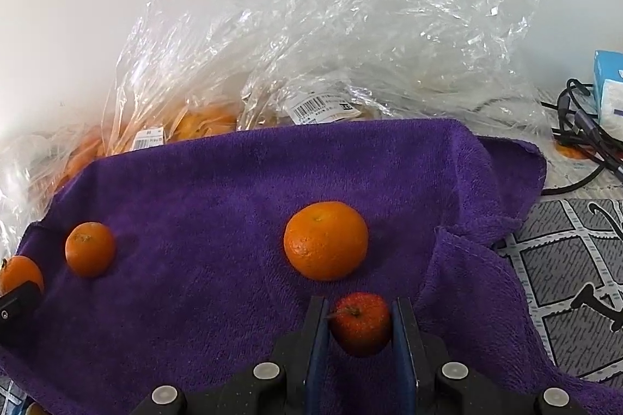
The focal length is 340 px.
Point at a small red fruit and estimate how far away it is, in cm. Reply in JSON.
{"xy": [360, 326], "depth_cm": 10.8}
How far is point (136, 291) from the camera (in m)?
0.168
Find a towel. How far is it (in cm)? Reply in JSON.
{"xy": [197, 294], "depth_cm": 16.2}
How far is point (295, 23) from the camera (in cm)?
26.8
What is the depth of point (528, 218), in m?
0.173
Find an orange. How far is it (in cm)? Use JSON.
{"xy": [327, 235], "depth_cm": 14.9}
